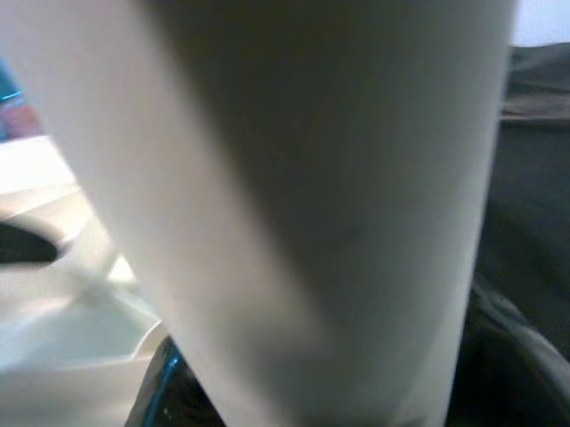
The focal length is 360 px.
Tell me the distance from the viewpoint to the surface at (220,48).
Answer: The depth is 4.2 centimetres.
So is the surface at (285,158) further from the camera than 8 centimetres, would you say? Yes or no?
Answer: No.
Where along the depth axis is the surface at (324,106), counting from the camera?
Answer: Around 4.5 centimetres.
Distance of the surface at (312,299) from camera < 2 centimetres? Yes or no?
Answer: No.
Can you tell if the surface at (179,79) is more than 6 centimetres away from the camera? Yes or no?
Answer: No.
